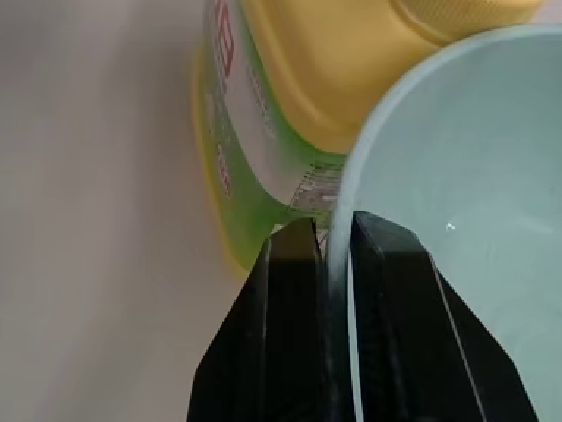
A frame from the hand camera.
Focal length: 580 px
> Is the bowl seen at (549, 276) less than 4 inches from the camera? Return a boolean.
False
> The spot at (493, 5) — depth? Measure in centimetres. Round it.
Maybe 10 centimetres.
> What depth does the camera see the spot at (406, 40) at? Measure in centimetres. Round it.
The depth is 11 centimetres.
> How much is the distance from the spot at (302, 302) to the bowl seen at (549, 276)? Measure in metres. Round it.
Just about 0.09 metres.
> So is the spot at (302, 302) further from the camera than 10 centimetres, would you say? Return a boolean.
False
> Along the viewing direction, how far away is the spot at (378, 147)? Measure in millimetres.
Around 97 millimetres.
